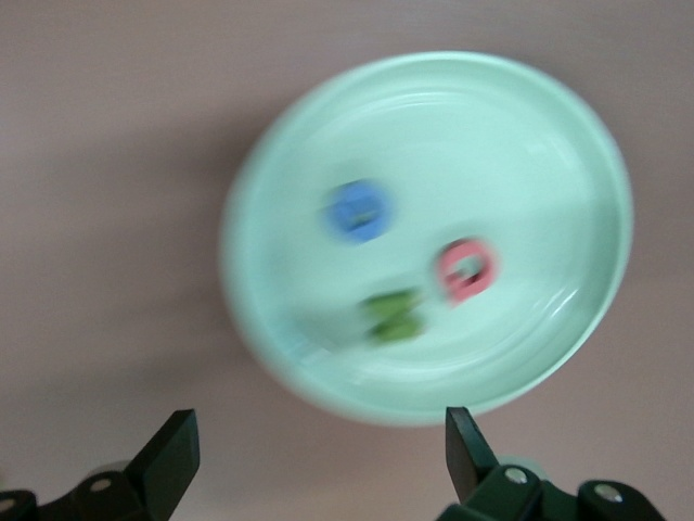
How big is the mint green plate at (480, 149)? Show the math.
True size ≈ 20.7 cm
Edges: (221, 238), (630, 238)
Size in pixels = 630 - 221 = 409 px
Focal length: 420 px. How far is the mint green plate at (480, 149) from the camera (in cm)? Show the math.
Depth = focal length × true size / size in pixels = 420 × 20.7 / 409 = 21.3 cm
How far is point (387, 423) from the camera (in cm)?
28.0
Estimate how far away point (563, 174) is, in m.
0.21
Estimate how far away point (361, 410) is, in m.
0.25
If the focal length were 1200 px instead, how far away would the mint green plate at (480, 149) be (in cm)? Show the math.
Depth = focal length × true size / size in pixels = 1200 × 20.7 / 409 = 60.7 cm
